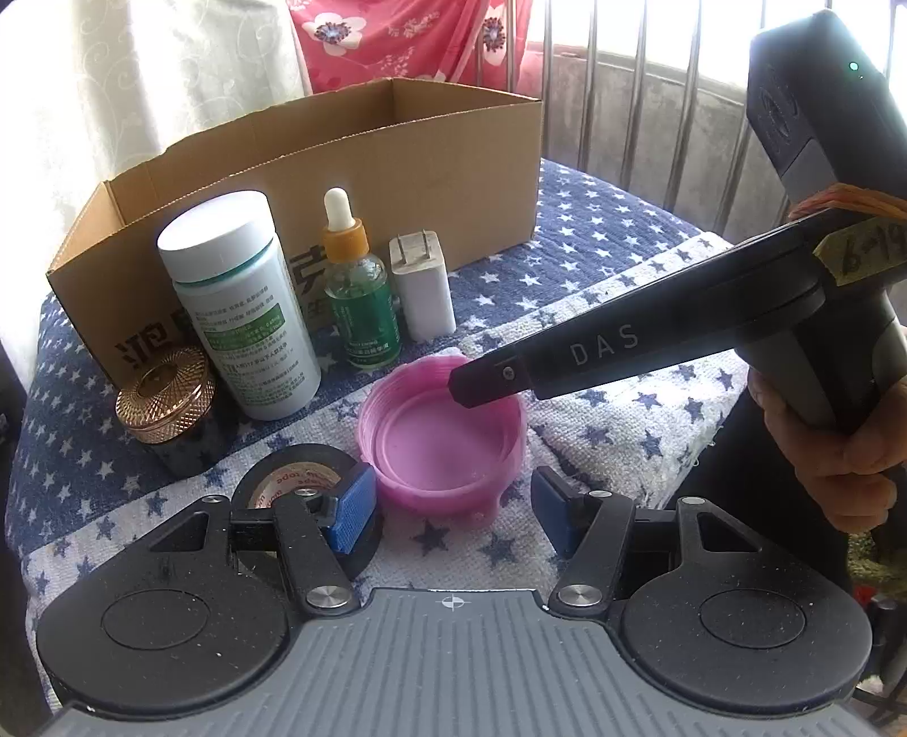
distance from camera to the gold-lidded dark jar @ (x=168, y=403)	6 in.
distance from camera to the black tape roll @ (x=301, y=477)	7 in.
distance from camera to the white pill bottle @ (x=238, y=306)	6 in.
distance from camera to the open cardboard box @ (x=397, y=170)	8 in.
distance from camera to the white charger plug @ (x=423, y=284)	9 in.
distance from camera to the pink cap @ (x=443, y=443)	7 in.
